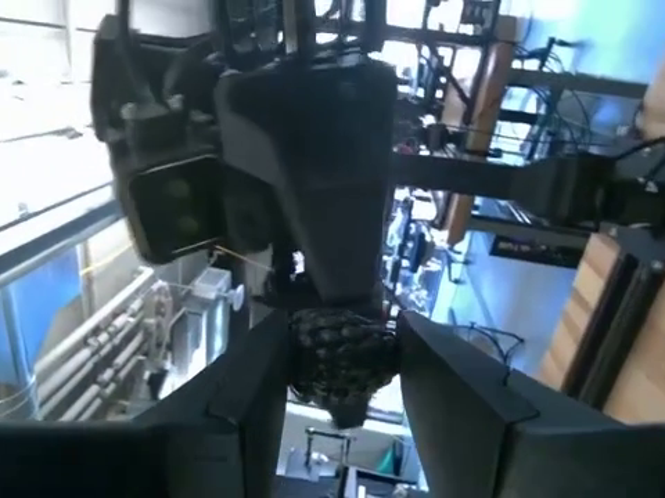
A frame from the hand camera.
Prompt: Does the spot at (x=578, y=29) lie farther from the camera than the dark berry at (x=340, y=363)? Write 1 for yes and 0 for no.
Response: 1

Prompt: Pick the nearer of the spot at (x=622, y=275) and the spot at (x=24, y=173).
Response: The spot at (x=622, y=275).

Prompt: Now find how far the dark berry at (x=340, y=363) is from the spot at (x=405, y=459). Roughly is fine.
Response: Around 5.3m.

